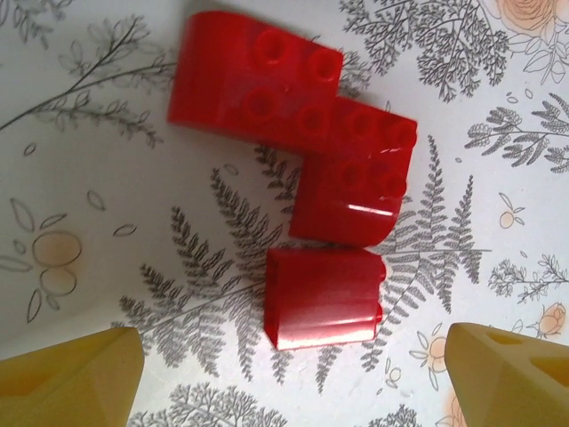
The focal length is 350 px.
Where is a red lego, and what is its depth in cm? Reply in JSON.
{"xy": [323, 291], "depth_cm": 11.6}
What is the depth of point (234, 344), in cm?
12.4
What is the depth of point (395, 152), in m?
0.114
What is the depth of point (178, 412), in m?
0.120
